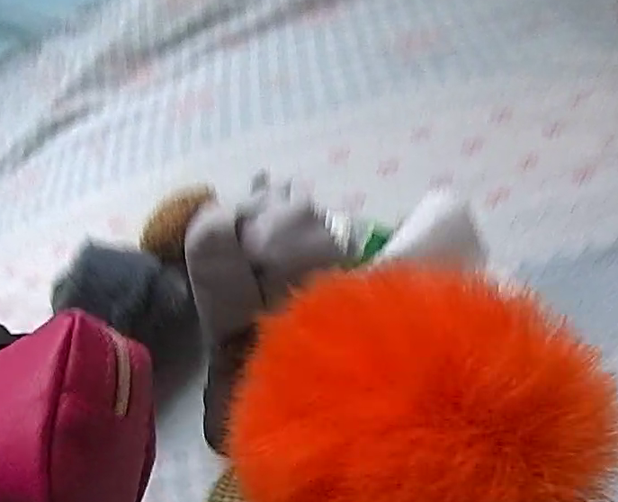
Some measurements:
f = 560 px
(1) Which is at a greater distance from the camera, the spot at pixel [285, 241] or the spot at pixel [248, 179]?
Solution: The spot at pixel [248, 179] is farther.
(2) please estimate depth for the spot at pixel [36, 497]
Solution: Approximately 12.3 cm.
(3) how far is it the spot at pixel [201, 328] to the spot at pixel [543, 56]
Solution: About 33.3 cm apart.
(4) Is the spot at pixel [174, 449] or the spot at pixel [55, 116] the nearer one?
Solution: The spot at pixel [174, 449], it seems.
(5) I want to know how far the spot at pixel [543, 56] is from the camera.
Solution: I'd say 40.0 cm.
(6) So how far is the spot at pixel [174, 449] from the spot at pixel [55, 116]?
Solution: About 40.0 cm, straight-line.
